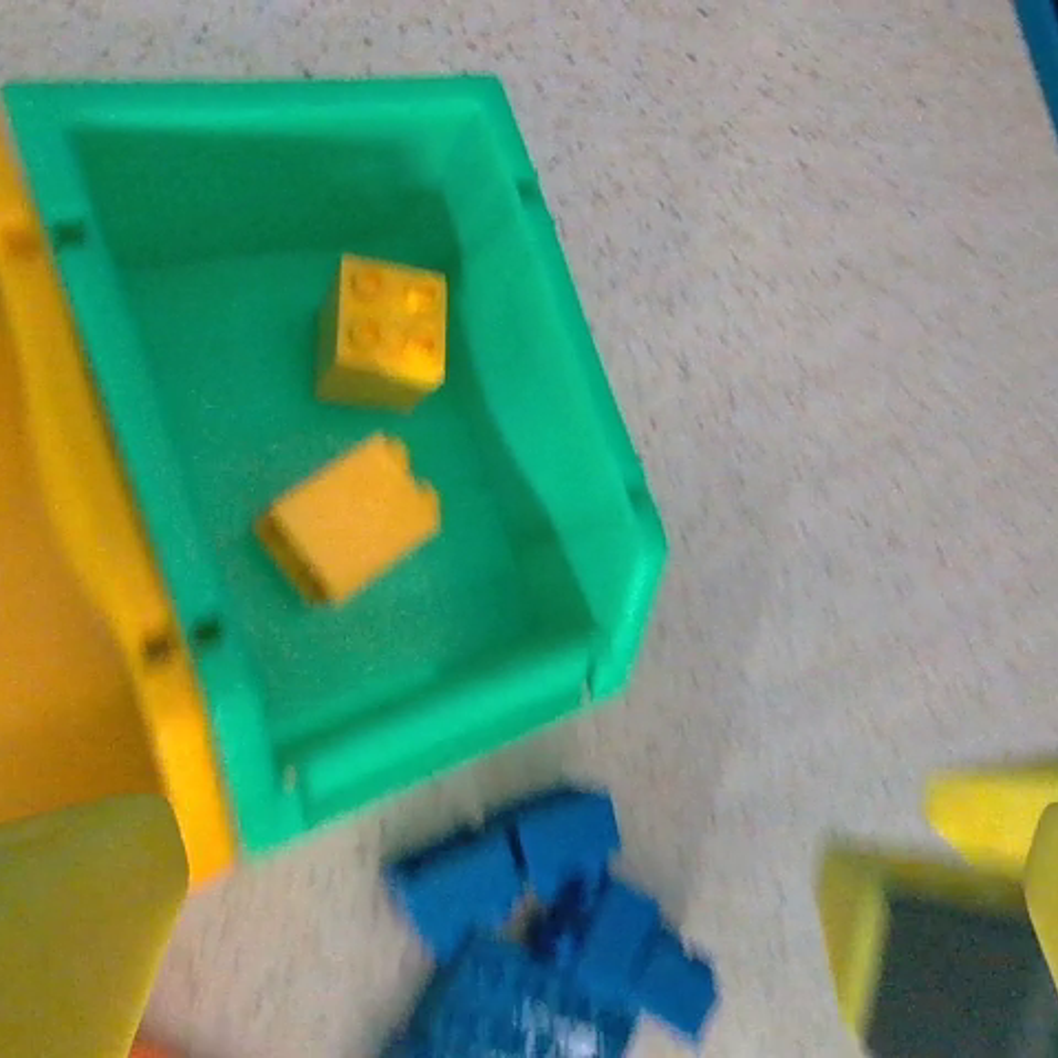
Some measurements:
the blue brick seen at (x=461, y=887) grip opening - 3.2 cm
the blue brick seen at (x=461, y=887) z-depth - 24.0 cm
